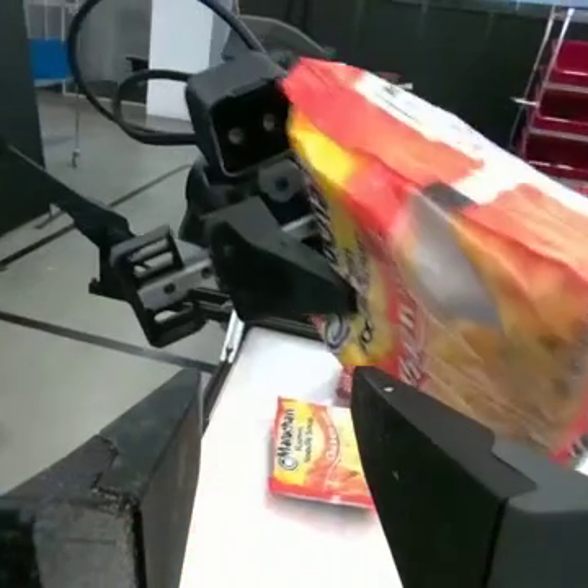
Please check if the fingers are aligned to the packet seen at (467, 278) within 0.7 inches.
No

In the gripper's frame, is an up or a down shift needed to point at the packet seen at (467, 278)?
Up

